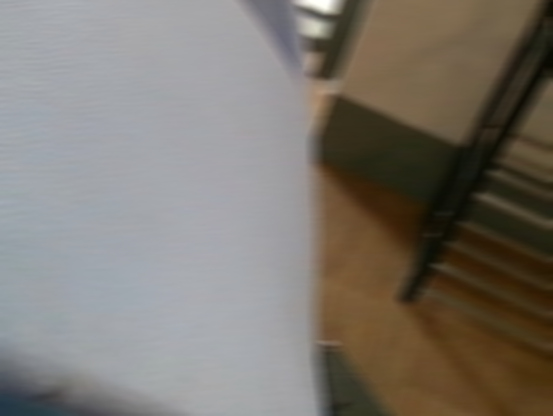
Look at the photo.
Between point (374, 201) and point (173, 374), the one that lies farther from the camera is point (374, 201).
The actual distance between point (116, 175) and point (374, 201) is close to 976mm.
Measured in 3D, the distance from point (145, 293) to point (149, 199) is 10mm.
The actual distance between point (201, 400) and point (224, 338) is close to 7mm.
